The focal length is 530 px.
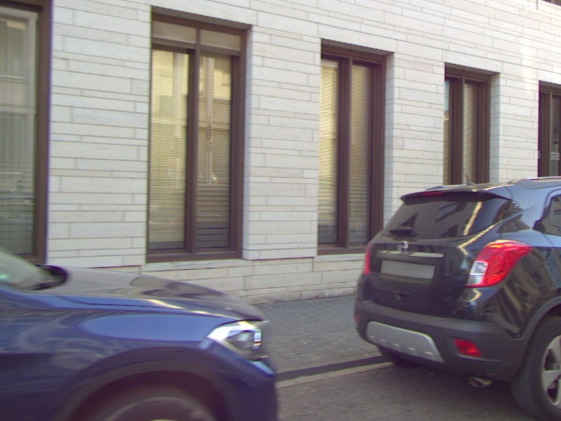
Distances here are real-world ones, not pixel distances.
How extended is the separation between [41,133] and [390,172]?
4.86 m

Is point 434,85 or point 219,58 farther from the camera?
point 434,85

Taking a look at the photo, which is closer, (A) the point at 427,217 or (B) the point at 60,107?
(A) the point at 427,217

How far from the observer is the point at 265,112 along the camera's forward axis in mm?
7219

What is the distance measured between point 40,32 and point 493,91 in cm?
727

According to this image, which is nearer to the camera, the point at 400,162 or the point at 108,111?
the point at 108,111

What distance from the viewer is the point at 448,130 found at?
9269 millimetres

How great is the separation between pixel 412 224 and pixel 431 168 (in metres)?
4.82

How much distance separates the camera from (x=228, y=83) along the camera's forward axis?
7454 mm

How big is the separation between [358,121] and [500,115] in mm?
2830

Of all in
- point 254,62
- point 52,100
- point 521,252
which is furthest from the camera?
point 254,62

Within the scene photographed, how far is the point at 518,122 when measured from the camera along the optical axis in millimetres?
9496

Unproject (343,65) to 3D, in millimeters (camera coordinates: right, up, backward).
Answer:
(977, 2148, -8106)

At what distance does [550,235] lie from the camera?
365 cm

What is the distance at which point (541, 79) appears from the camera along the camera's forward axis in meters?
9.92

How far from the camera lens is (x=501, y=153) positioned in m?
9.33

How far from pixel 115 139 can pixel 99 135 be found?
0.17m

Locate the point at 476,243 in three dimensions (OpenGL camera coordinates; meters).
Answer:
(1.31, -0.21, -3.50)

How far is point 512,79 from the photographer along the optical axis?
939cm

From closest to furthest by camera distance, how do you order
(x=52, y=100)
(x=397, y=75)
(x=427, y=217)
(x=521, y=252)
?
(x=521, y=252) < (x=427, y=217) < (x=52, y=100) < (x=397, y=75)

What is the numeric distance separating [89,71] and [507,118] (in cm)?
705

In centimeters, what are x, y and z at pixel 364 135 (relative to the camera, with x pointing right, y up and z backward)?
(137, 117, -858)

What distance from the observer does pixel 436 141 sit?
28.2 feet
